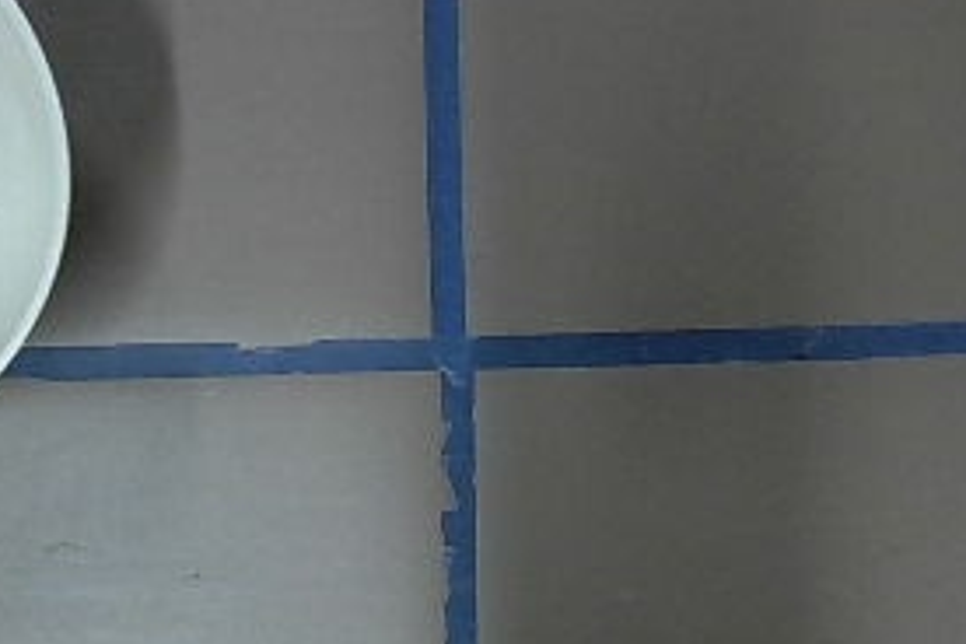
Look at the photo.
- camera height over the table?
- 0.478 m
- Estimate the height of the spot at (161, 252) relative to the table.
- 0.000 m
